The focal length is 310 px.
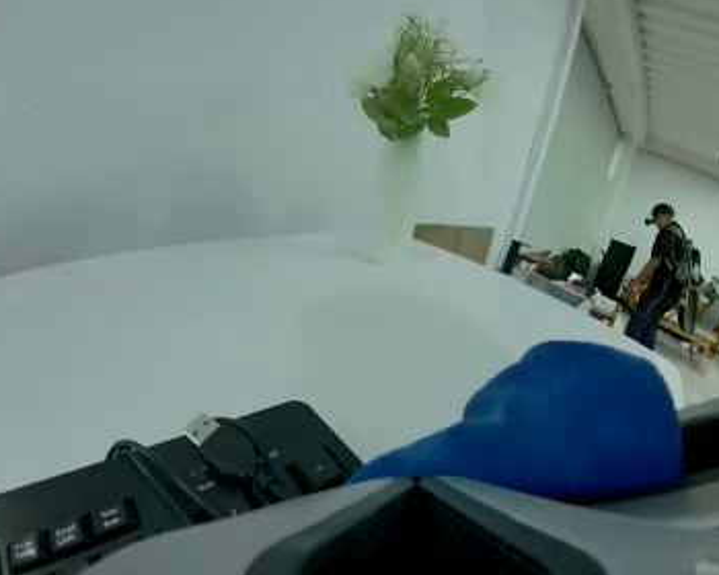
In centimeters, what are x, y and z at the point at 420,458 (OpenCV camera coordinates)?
(2.1, 6.2, 10.0)

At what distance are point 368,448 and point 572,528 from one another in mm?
123

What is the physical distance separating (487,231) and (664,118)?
140.64 inches

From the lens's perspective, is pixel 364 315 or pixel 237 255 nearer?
pixel 364 315

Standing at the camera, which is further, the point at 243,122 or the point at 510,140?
the point at 510,140

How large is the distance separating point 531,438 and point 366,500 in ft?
0.194

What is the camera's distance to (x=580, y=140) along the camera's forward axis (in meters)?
2.019

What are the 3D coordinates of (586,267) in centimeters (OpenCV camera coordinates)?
(251.7, -27.0, 291.2)

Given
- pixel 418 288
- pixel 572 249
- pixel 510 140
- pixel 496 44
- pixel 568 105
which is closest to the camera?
pixel 418 288

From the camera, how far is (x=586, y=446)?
8.0 cm

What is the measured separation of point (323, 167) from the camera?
67.1cm

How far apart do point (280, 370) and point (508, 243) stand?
1429 mm

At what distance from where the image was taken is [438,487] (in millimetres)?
85

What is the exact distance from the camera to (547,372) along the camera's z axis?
0.324 ft

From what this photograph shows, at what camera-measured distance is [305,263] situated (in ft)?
1.356

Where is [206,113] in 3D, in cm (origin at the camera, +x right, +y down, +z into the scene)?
(-26.8, -29.9, 49.0)

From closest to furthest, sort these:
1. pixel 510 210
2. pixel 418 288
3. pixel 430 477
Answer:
pixel 430 477 → pixel 418 288 → pixel 510 210

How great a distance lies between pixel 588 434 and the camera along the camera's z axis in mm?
81

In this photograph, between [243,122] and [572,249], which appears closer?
[243,122]

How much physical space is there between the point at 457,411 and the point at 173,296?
0.278m

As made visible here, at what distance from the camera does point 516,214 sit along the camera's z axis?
137.3 cm

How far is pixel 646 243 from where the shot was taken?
299.7 cm

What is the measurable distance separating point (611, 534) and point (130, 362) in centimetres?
26.7
